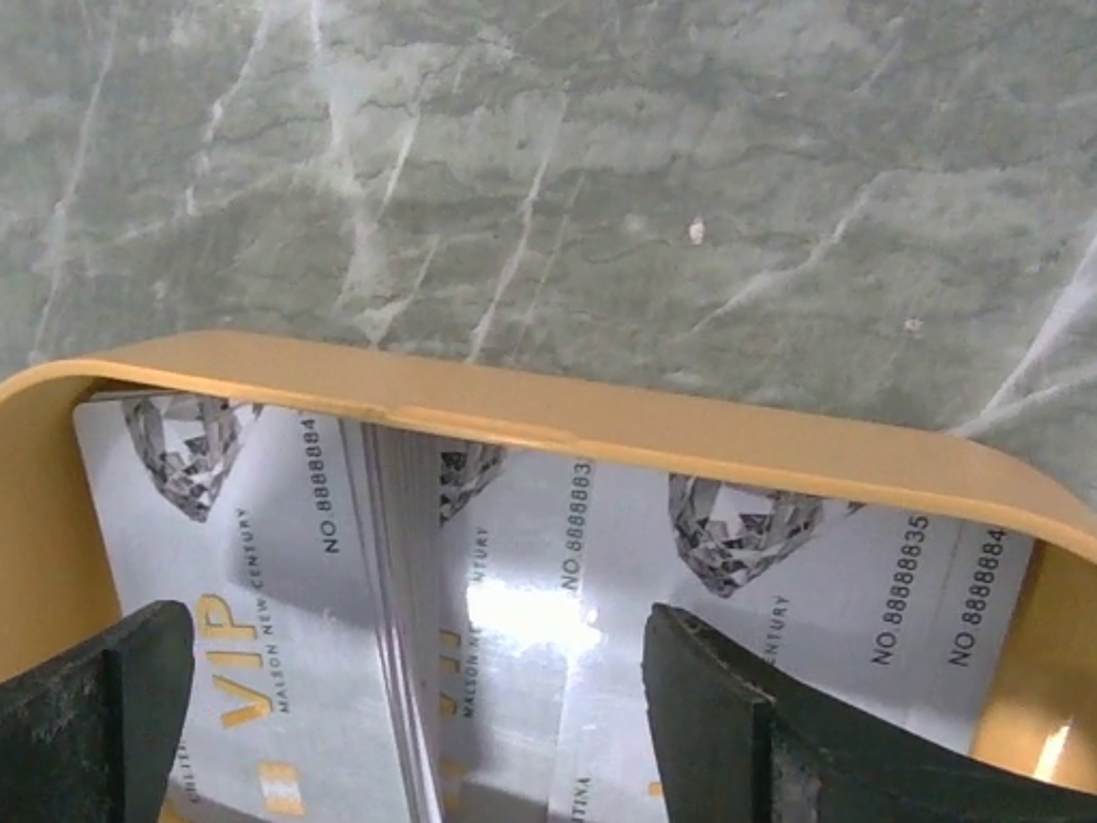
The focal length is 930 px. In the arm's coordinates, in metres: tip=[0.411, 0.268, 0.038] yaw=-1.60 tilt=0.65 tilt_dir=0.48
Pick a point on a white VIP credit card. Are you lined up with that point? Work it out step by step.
White VIP credit card: pixel (217, 472)
Going straight down, the gripper lands at: (458, 583)
Error right in the picture ≈ -0.036 m
Error up in the picture ≈ 0.022 m
Picture right, in the arm's axes = (cos(yaw), sin(yaw)) = (cos(-1.60), sin(-1.60)) = (-0.029, -1.000)
Picture up, in the arm's axes = (-sin(yaw), cos(yaw)) = (1.000, -0.029)
Move = error right × picture right + error up × picture up = -0.036 × (-0.029, -1.000) + 0.022 × (1.000, -0.029) = (0.023, 0.035) m
New position = tip + move = (0.411, 0.268) + (0.023, 0.035) = (0.434, 0.303) m
Length of the move = √(0.023² + 0.035²) = 0.042 m
Lined up (within 0.02 m)? 0.042 ≥ 0.02, so no
